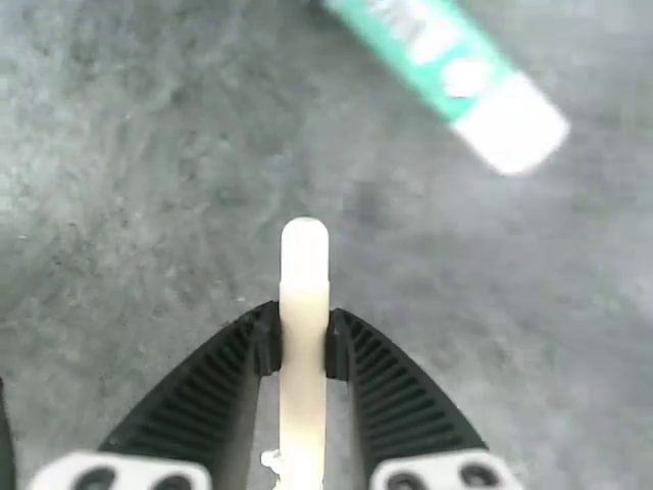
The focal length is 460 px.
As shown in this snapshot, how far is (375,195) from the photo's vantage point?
0.141 m

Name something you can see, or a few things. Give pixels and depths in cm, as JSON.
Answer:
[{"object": "cream stick", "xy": [304, 256], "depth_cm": 12.5}, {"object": "green-and-white tube", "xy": [449, 71], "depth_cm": 11.4}]

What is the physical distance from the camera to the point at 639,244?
0.470 ft

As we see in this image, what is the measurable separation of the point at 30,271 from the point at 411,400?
129 mm

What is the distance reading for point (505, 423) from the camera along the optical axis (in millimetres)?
159

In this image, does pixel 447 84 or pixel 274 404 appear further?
pixel 274 404

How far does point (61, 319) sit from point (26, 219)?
34 millimetres

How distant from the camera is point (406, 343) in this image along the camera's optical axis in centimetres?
15.3

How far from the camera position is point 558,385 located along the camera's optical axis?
155mm

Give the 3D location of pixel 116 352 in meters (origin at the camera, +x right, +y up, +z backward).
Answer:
(-0.074, -0.036, -0.155)

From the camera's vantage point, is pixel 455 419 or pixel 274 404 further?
pixel 274 404

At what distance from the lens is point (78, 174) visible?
5.55 inches

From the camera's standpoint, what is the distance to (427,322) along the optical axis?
5.93 inches

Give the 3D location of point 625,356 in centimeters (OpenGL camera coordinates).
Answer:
(9.5, -3.7, -15.2)

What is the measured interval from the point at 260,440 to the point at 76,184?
104 millimetres

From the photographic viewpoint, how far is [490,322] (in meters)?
0.150

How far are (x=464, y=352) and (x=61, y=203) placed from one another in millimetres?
137

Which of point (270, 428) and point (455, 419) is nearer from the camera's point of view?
point (455, 419)
